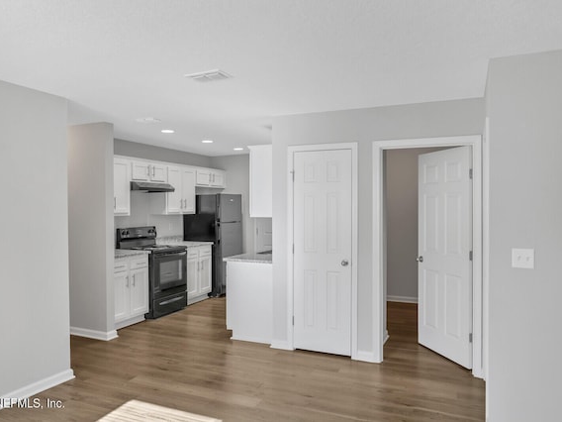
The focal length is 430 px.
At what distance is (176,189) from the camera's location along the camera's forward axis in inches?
268

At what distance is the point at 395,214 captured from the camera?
6954 millimetres

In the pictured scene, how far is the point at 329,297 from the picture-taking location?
4.42 m

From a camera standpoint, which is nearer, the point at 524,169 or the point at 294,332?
the point at 524,169

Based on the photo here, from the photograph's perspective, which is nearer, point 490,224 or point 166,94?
point 490,224

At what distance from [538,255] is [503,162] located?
63cm

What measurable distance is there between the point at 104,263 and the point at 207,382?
6.78 feet

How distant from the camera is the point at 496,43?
2.60m

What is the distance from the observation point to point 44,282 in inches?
142

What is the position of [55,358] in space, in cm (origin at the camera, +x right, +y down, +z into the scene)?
(-197, 129, 371)

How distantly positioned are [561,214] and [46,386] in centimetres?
412

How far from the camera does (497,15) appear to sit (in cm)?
223

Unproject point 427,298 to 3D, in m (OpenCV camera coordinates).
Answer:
(1.57, 0.94, 4.61)

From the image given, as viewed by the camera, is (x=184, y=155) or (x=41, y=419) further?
(x=184, y=155)

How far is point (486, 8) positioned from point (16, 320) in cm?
384

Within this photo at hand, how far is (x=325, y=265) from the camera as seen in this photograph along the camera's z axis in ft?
14.5

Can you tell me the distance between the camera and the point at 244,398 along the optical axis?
11.2 feet

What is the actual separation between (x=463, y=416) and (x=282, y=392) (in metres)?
1.37

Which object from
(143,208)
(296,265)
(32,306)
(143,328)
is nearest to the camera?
(32,306)

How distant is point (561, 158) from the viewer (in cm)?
274

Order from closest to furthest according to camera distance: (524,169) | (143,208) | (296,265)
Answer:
(524,169)
(296,265)
(143,208)

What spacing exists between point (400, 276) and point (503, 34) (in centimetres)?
495

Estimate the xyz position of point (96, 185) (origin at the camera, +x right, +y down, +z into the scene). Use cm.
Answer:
(-216, -30, 497)
